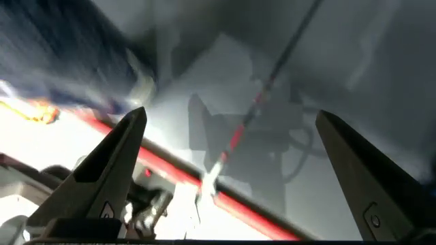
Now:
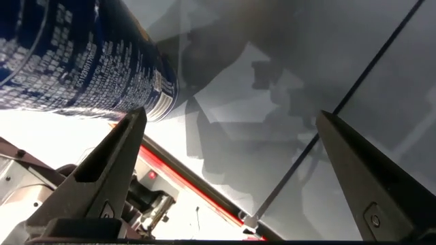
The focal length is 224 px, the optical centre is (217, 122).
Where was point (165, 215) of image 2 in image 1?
[165, 211]
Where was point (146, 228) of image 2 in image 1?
[147, 226]
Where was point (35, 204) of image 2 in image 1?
[18, 199]
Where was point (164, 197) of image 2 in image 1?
[163, 194]
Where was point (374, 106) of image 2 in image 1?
[316, 60]
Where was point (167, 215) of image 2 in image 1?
[167, 210]
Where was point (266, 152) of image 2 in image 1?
[219, 115]
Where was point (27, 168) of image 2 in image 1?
[7, 168]
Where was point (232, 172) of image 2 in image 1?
[190, 137]
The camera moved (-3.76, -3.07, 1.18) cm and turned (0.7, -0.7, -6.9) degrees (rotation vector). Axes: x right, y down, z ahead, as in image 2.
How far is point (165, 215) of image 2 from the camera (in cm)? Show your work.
Match in image 1: (165, 211)
Lens distortion: small
With the camera's turn undone = (165, 211) rotated by (-0.7, 0.7, 6.9) degrees = (157, 207)
Disparity in x = 157 − 165 = -8 px, too small to triangulate
Depth by eye ≈ 95.6 cm
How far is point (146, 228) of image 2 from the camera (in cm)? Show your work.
Match in image 1: (147, 226)
Lens distortion: small
With the camera's turn undone = (147, 226) rotated by (-0.7, 0.7, 6.9) degrees = (137, 220)
Disparity in x = 137 − 146 = -9 px, too small to triangulate
Depth by eye ≈ 96.2 cm
